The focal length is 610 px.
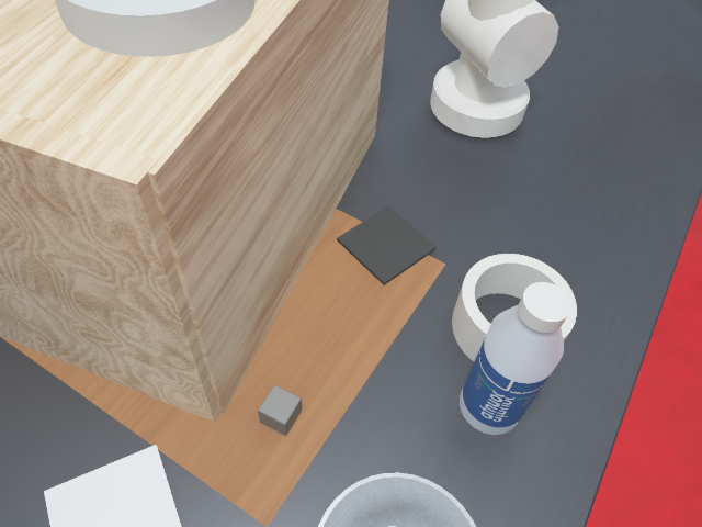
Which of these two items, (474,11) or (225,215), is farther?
(474,11)

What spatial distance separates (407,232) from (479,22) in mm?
227

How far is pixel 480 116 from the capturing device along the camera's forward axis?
26.88 inches

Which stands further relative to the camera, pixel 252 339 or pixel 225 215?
pixel 252 339

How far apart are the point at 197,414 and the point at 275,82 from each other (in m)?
0.268

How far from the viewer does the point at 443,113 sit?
0.706m

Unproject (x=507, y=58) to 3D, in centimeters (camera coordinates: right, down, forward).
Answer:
(16.1, -21.1, 62.8)

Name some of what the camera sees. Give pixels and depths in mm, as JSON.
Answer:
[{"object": "cube", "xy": [280, 410], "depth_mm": 469}, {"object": "tile", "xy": [386, 245], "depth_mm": 599}, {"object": "bottle", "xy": [516, 359], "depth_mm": 404}]

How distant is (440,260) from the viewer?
0.597 meters

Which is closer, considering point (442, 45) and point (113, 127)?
point (113, 127)

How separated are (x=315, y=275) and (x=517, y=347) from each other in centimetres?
23.3

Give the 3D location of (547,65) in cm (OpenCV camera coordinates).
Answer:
(26.0, -26.2, 80.4)

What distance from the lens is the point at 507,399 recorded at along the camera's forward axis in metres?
0.440

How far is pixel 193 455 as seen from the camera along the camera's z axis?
18.50 inches

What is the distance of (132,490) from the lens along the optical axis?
1.474 feet

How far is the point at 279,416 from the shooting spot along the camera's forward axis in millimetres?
466

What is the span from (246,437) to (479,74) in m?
0.452

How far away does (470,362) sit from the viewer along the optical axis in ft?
1.740
